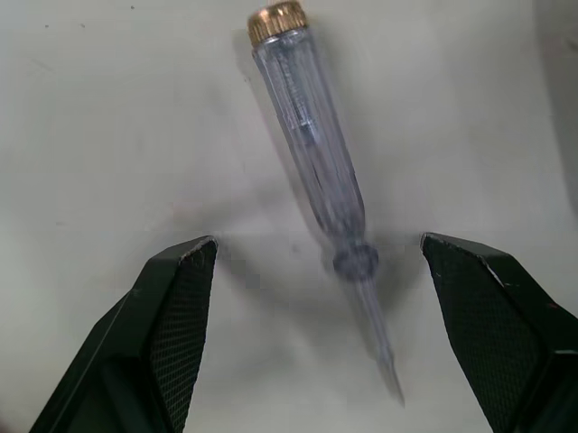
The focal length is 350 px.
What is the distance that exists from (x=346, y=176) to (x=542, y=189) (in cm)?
5.6

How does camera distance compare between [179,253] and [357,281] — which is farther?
[357,281]

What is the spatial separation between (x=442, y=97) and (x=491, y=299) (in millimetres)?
53

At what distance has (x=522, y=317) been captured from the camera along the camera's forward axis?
0.061 m

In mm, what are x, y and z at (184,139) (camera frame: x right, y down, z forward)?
(-28, -21, 94)

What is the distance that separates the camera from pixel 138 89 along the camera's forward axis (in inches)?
3.53

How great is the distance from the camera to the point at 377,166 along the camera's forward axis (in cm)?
9.6

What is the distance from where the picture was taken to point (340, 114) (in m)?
0.093

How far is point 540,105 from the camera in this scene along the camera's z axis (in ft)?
0.303

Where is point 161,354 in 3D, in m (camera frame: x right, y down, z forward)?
(-0.023, 0.024, 0.062)

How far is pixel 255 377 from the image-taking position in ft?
0.389

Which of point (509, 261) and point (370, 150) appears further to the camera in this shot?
point (370, 150)

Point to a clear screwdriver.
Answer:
[312, 154]

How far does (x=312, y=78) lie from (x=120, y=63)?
0.158 ft

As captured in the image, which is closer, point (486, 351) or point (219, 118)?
point (486, 351)

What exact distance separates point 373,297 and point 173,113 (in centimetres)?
7.8

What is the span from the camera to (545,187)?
0.098 metres

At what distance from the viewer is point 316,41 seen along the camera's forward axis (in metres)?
0.087
